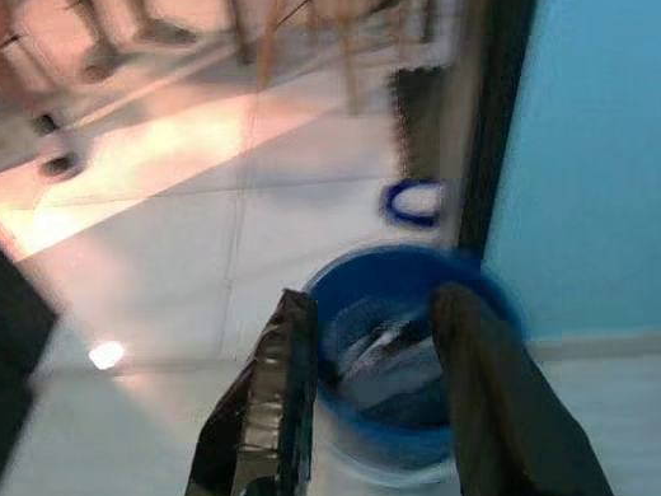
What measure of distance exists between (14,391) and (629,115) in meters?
0.99

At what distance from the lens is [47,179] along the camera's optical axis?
137.4 cm

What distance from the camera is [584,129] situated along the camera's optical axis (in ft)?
1.79

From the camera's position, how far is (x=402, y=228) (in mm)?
1152

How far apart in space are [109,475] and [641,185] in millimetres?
866

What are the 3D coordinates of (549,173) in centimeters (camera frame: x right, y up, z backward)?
(24.8, 8.4, -59.3)

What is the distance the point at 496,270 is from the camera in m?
0.74

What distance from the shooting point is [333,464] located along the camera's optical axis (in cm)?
81.9

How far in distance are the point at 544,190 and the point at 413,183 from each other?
24.74 inches

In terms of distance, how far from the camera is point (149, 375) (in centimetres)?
94.5

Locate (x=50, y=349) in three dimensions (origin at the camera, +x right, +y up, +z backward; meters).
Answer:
(-0.547, -0.198, -1.003)

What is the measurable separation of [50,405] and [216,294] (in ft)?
1.18

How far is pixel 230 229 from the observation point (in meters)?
1.19

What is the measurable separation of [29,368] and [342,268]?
652mm

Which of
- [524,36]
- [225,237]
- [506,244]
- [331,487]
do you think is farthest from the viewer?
[225,237]

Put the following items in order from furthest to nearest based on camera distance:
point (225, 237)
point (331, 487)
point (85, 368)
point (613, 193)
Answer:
point (225, 237)
point (85, 368)
point (331, 487)
point (613, 193)

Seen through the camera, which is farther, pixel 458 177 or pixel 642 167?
pixel 458 177

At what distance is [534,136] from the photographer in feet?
1.85

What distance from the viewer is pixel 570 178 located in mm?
594

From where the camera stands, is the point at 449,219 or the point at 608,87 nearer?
the point at 608,87

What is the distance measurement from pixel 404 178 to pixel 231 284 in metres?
0.49

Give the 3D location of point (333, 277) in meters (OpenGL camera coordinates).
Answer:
(0.005, -0.041, -0.702)

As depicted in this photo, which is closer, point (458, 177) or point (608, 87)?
point (608, 87)
